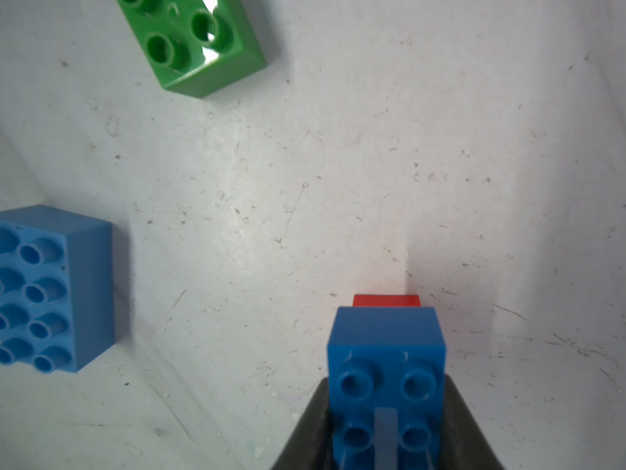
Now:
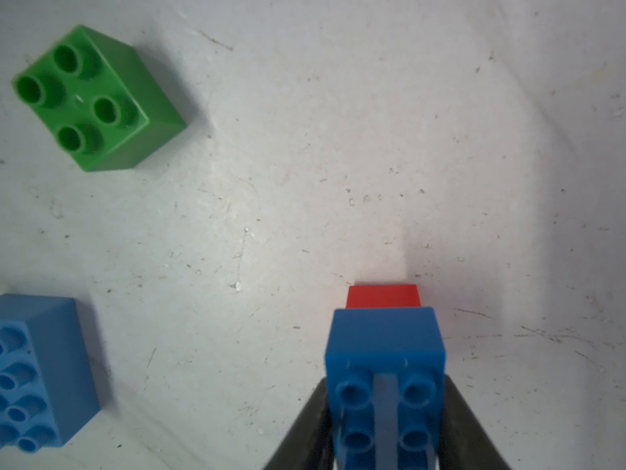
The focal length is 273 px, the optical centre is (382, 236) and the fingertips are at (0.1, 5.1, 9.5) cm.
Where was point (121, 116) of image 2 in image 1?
[218, 35]
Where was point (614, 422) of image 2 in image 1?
[619, 443]
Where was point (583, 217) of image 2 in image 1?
out of view
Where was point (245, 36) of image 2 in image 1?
out of view
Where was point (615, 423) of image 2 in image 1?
[620, 444]
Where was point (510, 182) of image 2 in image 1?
[576, 187]
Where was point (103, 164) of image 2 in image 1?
[179, 86]
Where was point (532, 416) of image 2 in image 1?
[543, 424]
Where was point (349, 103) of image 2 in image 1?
[436, 75]
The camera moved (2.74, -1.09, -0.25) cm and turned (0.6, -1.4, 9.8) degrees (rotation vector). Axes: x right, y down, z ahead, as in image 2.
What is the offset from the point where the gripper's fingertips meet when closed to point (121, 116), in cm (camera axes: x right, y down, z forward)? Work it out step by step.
In image 1: (218, 35)
Lens distortion: small
Corrected for the turn = (218, 35) rotated by (-0.6, 1.4, -9.8) degrees = (197, 72)
Parallax in x = 197 - 121 = 76 px
Pixels from centre = 197 - 382 = -185 px
Depth = (focal length × move right - pixels from centre × move ahead) / parallax = (273 × 2.74 - (-185) × (-0.25)) / 76 = (748.02 - 46.25) / 76 = 701.77 / 76 = 9.2 cm
Right of the camera ≈ -8.9 cm
Down from the camera ≈ -3.8 cm
From the fingertips = (right, down, depth) - fingertips = (-8.9, -3.8, 9.2) - (0.1, 5.1, 9.5) = (-9.0, -8.9, -0.3) cm
Between the fingers? no
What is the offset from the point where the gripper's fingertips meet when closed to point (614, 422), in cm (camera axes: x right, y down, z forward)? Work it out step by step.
In image 1: (619, 443)
Lens distortion: small
Corrected for the turn = (619, 443) rotated by (-0.6, 1.4, -9.8) degrees = (666, 407)
Parallax in x = 666 - 614 = 52 px
Pixels from centre = 666 - 382 = 284 px
Depth = (focal length × move right - pixels from centre × move ahead) / parallax = (273 × 2.74 - 284 × (-0.25)) / 52 = (748.02 - (-71)) / 52 = 819.02 / 52 = 15.8 cm
Right of the camera ≈ 13.4 cm
Down from the camera ≈ 10.0 cm
From the fingertips = (right, down, depth) - fingertips = (13.4, 10.0, 15.8) - (0.1, 5.1, 9.5) = (13.3, 4.9, 6.3) cm
Between the fingers? no
